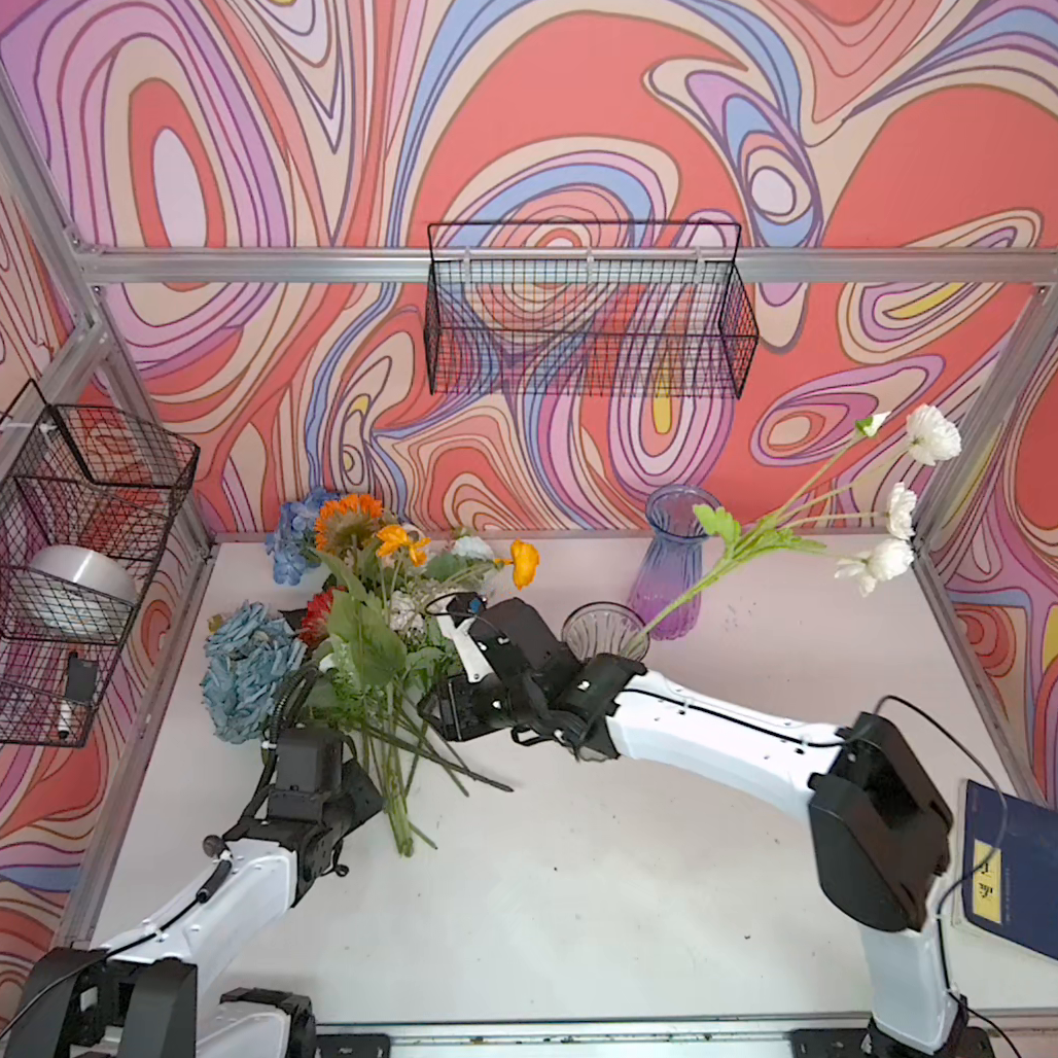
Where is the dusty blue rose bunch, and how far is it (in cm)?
(250, 659), 91.1 cm
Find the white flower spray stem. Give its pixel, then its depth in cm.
(935, 438), 70.2 cm
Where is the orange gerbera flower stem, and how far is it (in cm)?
(341, 522), 99.4 cm
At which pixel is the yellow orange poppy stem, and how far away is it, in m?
(524, 559), 1.051 m
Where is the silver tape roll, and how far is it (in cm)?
(69, 590), 70.8 cm
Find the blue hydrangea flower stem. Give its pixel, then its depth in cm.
(290, 543), 112.6 cm
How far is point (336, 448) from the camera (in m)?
1.16
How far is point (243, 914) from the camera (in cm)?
54.8
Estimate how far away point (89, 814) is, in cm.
95.5
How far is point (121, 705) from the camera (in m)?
1.03
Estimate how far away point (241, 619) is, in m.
0.92
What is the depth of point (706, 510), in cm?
72.8
